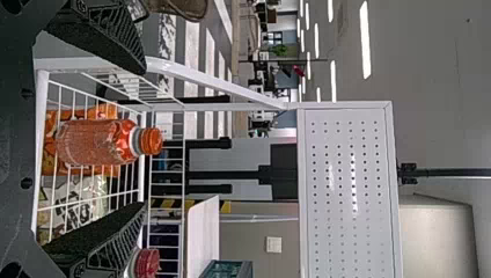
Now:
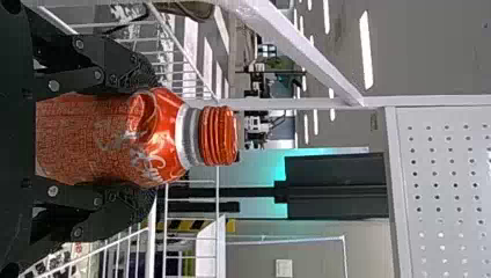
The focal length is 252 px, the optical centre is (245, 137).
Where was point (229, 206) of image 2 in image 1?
[223, 188]
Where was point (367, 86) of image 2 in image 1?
[365, 75]
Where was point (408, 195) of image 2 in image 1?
[308, 169]
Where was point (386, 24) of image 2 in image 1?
[384, 15]
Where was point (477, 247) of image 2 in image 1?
[349, 202]
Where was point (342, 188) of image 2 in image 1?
hidden
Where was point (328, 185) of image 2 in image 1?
hidden
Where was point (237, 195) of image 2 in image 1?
[230, 178]
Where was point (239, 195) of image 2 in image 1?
[230, 178]
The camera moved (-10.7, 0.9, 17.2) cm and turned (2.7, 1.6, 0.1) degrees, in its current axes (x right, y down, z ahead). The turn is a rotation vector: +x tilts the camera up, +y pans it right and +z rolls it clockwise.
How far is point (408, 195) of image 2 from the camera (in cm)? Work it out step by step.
Match in image 1: (308, 169)
Lens distortion: small
With the camera's turn undone = (308, 169) rotated by (-2.7, -1.6, -0.1) degrees = (301, 181)
Parallax in x = 301 - 408 = -107 px
Pixels from centre = 301 - 245 = 56 px
Depth = (focal length * move right - pixels from centre * move ahead) / parallax = (252 * (-10.7) - 56 * 17.2) / (-107) = (-2696.4 - 963.2) / (-107) = -3659.6 / (-107) = 34.2 cm
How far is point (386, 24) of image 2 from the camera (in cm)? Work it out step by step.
Match in image 1: (384, 15)
Lens distortion: small
With the camera's turn undone = (384, 15) rotated by (-2.7, -1.6, -0.1) degrees = (372, 31)
Parallax in x = 372 - 386 = -14 px
Pixels from centre = 372 - 245 = 127 px
Depth = (focal length * move right - pixels from centre * move ahead) / parallax = (252 * (-10.7) - 127 * 17.2) / (-14) = (-2696.4 - 2184.4) / (-14) = -4880.8 / (-14) = 348.6 cm
